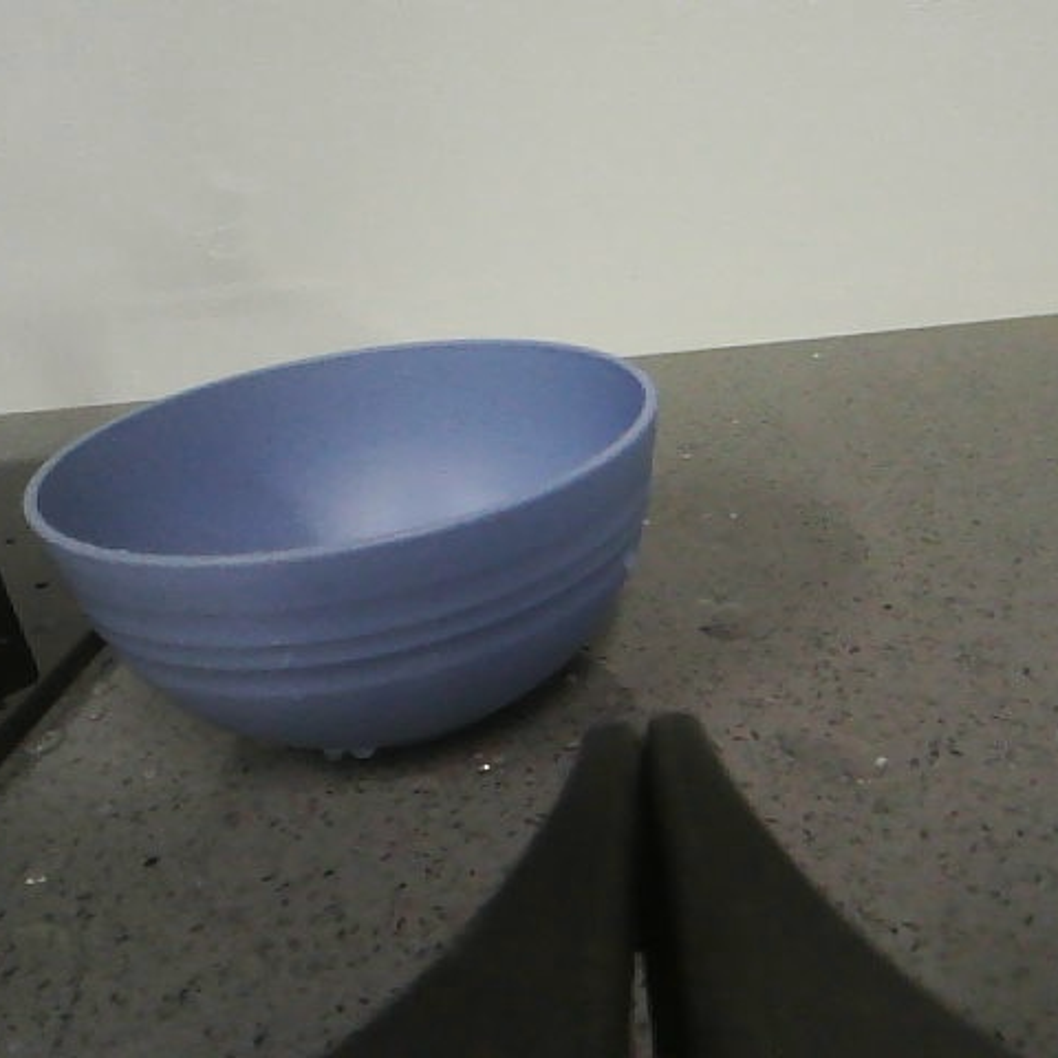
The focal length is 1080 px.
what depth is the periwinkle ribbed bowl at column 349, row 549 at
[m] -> Its depth is about 0.199 m.
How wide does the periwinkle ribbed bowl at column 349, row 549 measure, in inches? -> About 4.7 in, judging by the image.
